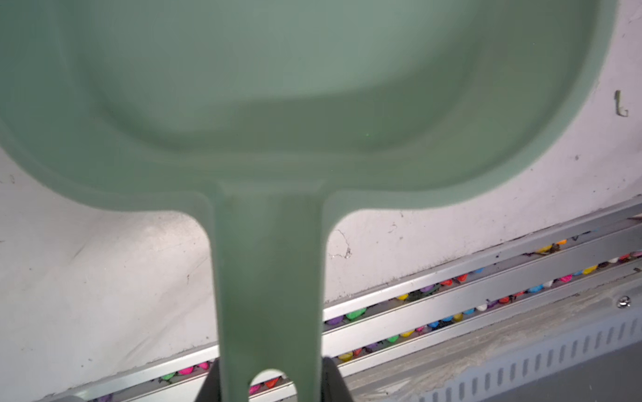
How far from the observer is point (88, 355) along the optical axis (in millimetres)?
155

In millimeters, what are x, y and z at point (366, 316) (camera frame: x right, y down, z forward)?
(28, 70, 213)

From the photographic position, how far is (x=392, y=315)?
21.7cm

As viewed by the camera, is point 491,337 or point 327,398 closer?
point 327,398

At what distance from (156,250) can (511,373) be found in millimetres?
279

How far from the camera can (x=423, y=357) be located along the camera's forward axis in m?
0.237

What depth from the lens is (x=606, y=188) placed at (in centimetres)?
23.1

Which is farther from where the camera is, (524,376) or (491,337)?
(524,376)

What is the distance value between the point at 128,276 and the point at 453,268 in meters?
0.193

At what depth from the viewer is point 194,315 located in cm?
16.7

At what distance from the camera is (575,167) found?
8.49 inches

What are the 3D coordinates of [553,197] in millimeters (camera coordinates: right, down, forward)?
(142, -2, 219)

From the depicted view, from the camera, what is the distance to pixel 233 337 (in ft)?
0.219

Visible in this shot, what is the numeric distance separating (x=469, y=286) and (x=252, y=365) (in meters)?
0.198

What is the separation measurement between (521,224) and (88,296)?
10.01 inches

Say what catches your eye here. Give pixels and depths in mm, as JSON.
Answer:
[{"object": "pale green dustpan", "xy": [272, 44], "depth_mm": 117}]

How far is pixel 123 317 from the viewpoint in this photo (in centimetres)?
15.4
